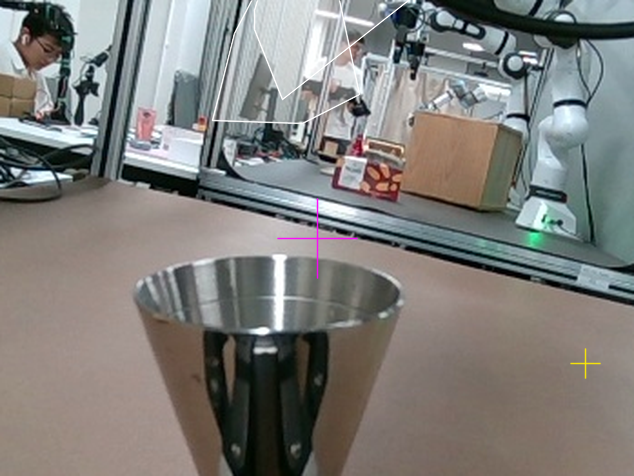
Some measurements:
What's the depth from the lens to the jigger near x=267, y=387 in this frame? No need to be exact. 0.10m
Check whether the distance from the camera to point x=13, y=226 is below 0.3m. no
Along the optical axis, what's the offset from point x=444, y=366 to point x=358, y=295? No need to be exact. -0.44m
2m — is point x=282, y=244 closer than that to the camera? yes
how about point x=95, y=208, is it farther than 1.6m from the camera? no
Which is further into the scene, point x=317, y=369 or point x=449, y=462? point x=449, y=462
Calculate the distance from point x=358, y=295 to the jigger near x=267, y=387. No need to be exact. 0.04m
